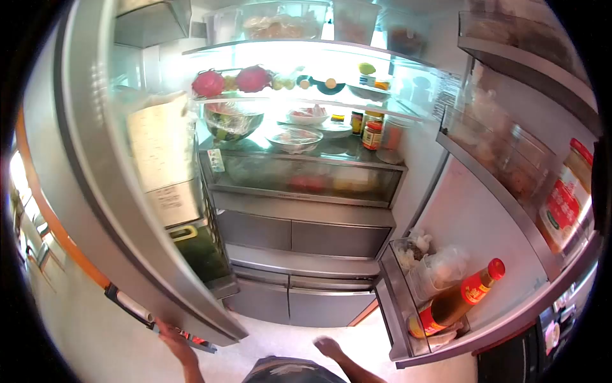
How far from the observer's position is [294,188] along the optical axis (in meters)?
0.693

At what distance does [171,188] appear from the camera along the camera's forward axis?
0.194 m

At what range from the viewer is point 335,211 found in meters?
0.697

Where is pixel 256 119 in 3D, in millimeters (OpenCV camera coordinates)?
(-163, -208, 565)

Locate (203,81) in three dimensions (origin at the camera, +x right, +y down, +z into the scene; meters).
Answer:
(-0.332, -0.331, 0.484)

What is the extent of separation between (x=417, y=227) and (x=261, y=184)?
1.739 feet

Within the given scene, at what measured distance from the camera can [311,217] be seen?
703mm

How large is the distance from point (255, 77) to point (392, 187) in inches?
23.09

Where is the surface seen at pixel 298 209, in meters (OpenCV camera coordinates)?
(-0.040, 0.081, 0.701)

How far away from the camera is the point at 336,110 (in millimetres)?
885

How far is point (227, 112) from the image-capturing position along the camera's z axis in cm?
52.3

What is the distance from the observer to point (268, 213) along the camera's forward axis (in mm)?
715

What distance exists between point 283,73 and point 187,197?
0.549 meters

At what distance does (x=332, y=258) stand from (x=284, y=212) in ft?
1.005

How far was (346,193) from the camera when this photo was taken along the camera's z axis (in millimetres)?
734

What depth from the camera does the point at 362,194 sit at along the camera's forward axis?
29.34 inches
